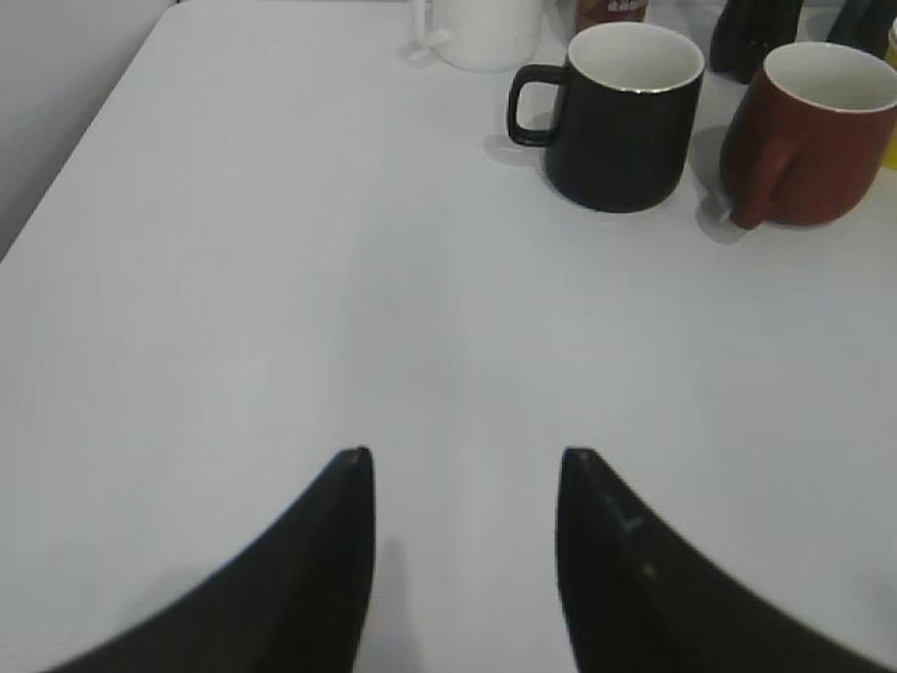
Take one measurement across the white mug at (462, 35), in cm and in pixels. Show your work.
Actual span ≈ 10.0 cm
Edges: (415, 35), (537, 35)
Apparent span = 537 − 415 = 122 px
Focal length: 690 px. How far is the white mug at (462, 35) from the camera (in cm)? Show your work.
Distance = focal length × actual span / apparent span = 690 × 10.0 / 122 = 56.6 cm
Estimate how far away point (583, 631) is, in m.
0.100
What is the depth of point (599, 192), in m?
0.430
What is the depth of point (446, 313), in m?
0.380
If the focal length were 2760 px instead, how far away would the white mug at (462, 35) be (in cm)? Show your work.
Distance = focal length × actual span / apparent span = 2760 × 10.0 / 122 = 226.2 cm
